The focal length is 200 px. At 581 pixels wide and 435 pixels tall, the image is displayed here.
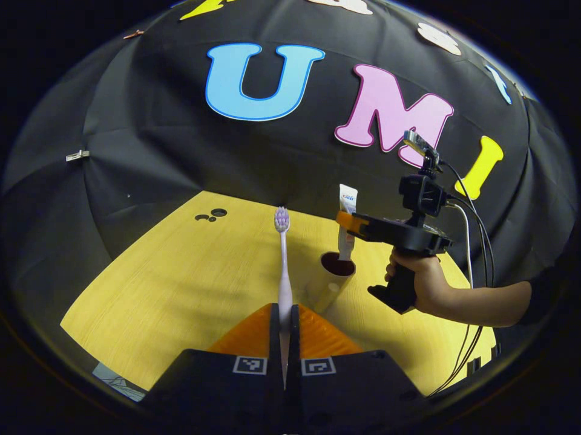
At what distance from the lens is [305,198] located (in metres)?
0.648

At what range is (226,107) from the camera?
1.444ft

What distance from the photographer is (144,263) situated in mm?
323

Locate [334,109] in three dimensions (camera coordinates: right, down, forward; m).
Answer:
(0.119, -0.330, 0.438)

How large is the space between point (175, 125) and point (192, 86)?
155 millimetres

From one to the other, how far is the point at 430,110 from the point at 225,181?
28.61 inches

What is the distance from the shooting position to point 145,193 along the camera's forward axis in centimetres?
55.0

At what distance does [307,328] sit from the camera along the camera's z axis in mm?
101

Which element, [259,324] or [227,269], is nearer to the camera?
[259,324]

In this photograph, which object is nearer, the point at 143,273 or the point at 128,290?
the point at 128,290

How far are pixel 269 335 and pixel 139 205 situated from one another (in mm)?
723

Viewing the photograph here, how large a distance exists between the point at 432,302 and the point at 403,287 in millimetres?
48

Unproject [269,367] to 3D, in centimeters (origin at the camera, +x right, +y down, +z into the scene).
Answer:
(-0.9, 7.5, 6.1)

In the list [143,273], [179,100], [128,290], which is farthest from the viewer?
[179,100]

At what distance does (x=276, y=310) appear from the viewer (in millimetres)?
124

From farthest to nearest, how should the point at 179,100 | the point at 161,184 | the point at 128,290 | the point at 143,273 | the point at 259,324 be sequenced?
the point at 161,184
the point at 179,100
the point at 143,273
the point at 128,290
the point at 259,324

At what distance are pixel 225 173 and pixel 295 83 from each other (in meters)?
0.390

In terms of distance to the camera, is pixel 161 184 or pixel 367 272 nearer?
pixel 367 272

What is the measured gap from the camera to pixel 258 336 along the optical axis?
3.55 inches

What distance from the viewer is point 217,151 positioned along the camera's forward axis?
54.7cm

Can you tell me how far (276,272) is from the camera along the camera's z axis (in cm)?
41.6

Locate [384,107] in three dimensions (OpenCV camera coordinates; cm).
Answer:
(26.0, -34.8, 40.8)

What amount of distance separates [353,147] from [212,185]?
0.481 meters
